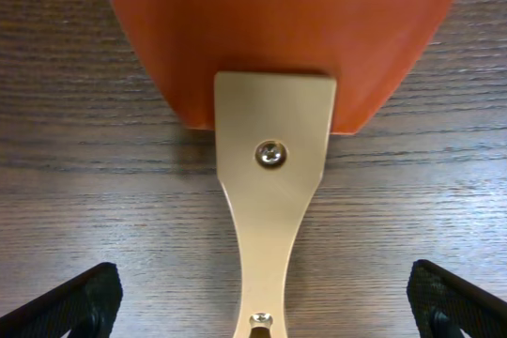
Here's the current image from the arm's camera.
If the orange blade at (354, 40) were exchanged with the orange-bladed scraper at (277, 71), would the orange blade at (354, 40) have to travel leftward in the camera's view? yes
The arm sets a ruler down so it separates the orange-bladed scraper at (277, 71) from the orange blade at (354, 40). Which side of the ruler is the orange-bladed scraper at (277, 71) on in the image, right or left? left
